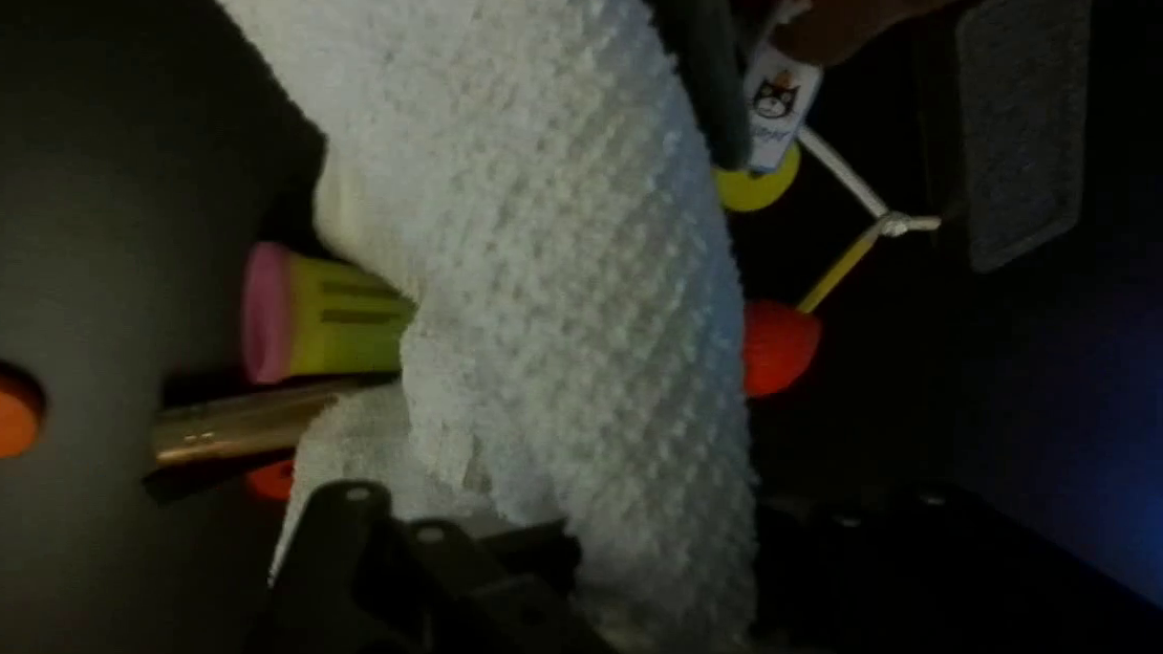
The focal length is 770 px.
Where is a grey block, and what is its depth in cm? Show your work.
Location: (1021, 128)
Opposite edges: (920, 132), (1084, 132)
Size in the image = 1084 - 920 = 164 px
True size ≈ 7.2 cm
Depth = focal length · true size / size in the image = 770 · 7.2 / 164 = 33.8 cm
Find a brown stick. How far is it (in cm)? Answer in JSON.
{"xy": [240, 426], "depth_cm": 31.3}
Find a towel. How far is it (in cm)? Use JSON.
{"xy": [576, 306], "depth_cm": 12.7}
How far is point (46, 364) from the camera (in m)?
0.294
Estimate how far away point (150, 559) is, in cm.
37.3
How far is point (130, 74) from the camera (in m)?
0.235
